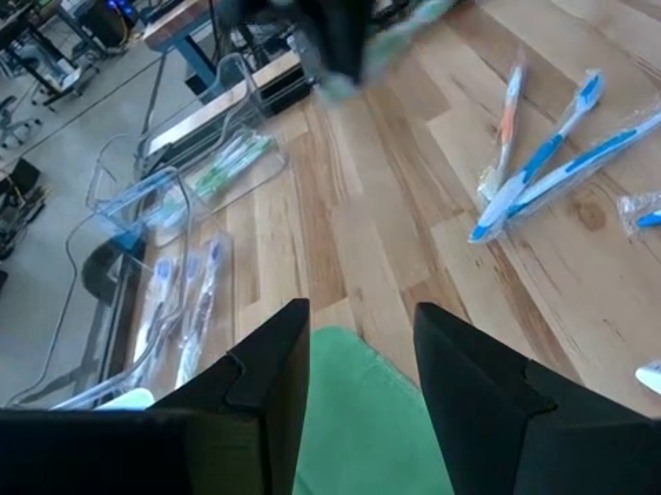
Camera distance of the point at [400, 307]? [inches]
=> 14.3 inches.
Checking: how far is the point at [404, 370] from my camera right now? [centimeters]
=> 32.8 centimeters.
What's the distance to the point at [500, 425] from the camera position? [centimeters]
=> 6.6 centimeters.
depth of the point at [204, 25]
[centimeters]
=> 158.4 centimeters.
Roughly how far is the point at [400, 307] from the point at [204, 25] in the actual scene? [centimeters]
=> 156.9 centimeters.
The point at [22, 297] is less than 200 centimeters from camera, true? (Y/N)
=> N.
